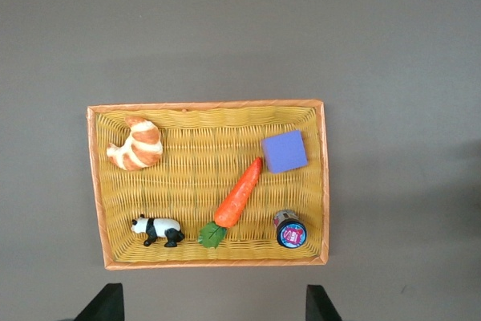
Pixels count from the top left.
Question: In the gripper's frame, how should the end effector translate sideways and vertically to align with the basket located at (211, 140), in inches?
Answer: left 1.3 in / up 4.3 in

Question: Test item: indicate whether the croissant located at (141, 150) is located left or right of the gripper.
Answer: left

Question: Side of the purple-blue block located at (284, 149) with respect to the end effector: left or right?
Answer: right

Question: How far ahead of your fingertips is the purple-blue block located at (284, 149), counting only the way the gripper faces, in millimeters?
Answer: 361 mm

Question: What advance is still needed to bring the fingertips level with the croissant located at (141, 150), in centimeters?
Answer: 37.5 cm

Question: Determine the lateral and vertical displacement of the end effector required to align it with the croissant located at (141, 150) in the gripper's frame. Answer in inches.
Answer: left 5.9 in / up 3.5 in

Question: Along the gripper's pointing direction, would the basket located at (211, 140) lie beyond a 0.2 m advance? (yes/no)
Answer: yes

